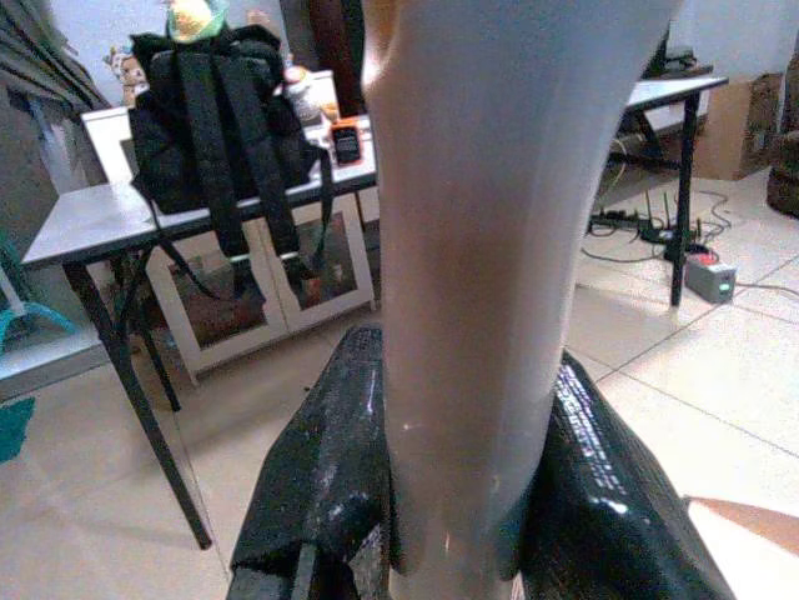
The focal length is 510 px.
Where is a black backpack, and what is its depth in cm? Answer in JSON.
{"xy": [220, 143], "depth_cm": 69.4}
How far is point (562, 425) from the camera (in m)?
0.06
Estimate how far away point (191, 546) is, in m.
1.00
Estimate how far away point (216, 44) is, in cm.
67.8
